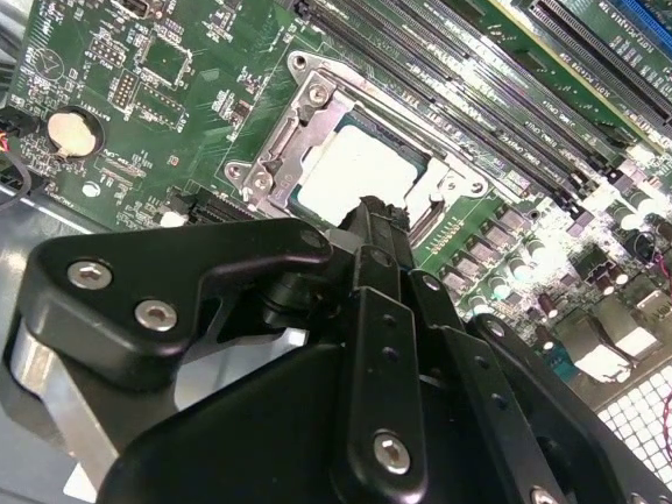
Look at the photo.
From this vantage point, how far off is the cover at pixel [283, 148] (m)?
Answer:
0.196 meters
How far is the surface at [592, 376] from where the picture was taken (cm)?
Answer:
24.0 centimeters
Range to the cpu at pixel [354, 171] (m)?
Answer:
0.199 meters
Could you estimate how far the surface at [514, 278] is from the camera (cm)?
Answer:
23.2 centimeters
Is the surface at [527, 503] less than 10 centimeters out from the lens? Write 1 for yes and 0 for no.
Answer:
1
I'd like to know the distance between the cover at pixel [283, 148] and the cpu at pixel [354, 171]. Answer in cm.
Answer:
3.2 centimeters
